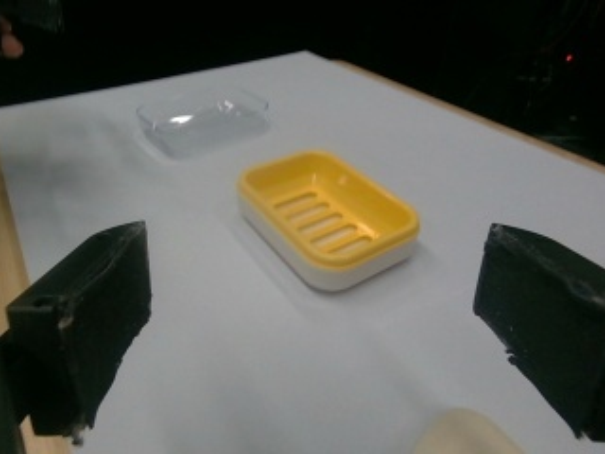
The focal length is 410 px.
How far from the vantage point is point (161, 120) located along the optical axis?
483 mm

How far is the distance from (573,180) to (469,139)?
0.368 ft

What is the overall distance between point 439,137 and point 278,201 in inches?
9.45

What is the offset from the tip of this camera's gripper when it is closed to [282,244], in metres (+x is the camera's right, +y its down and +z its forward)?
(-0.015, 0.006, 0.177)

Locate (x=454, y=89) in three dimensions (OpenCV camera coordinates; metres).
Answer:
(0.530, -0.482, 1.481)

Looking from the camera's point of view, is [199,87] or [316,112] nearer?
[316,112]

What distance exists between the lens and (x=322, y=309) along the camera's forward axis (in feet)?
0.897

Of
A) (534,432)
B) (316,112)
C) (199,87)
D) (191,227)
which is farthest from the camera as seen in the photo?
(199,87)

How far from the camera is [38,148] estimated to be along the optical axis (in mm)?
420

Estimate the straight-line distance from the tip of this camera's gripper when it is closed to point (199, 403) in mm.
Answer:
148

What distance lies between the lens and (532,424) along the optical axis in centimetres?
22.3

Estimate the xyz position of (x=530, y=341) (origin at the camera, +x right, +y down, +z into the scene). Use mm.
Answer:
(42, 21, 78)

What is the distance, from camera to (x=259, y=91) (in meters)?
0.571

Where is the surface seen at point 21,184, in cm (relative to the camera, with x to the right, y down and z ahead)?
(-26.5, -4.0, 36.7)

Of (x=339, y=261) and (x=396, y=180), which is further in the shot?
(x=396, y=180)

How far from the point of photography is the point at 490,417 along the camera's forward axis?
22.4cm

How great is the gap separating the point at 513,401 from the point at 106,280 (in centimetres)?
23.9

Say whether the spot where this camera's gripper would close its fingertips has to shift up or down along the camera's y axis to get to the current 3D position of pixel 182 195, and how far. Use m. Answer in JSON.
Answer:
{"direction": "up", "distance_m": 0.035}

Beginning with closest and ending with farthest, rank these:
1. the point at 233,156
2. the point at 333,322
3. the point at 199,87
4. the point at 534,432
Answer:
the point at 534,432
the point at 333,322
the point at 233,156
the point at 199,87

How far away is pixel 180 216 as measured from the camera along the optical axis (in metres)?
0.341

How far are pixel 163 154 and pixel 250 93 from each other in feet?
0.556

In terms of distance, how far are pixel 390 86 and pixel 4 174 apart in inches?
19.73

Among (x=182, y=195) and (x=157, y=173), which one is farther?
(x=157, y=173)

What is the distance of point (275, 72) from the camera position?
2.083 feet

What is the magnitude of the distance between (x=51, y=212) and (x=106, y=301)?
0.330 m

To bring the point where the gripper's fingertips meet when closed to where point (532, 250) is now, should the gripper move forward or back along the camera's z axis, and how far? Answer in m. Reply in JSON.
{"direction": "back", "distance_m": 0.033}

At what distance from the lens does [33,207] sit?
0.341 metres
